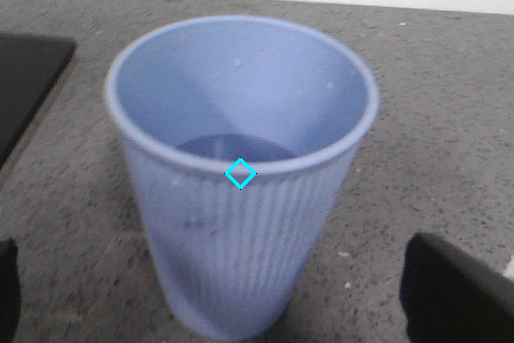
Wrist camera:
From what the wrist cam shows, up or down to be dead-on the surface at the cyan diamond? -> up
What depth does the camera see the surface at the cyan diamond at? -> roughly 13 cm
